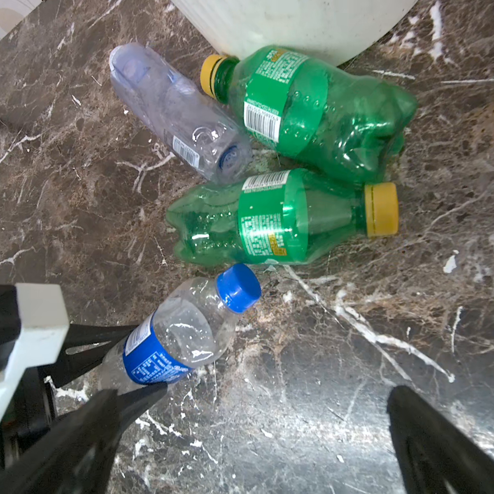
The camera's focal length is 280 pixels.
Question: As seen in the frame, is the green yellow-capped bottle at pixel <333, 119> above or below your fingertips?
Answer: above

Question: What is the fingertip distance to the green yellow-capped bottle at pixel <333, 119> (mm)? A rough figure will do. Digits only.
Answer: 146

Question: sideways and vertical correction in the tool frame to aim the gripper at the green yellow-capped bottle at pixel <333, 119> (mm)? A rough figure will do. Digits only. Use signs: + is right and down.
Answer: (49, -76)

